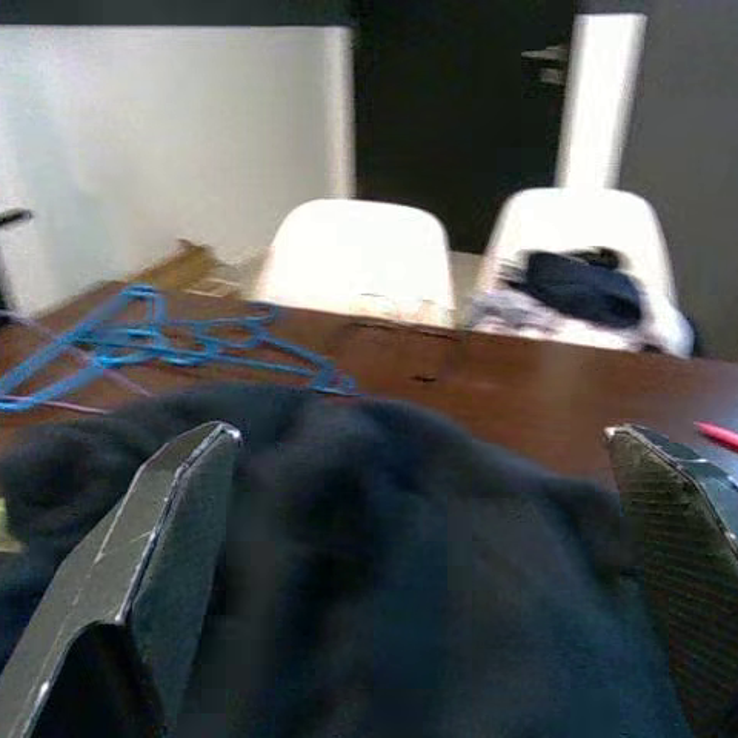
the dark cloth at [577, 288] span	7.2 inches
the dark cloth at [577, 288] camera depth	37.5 inches
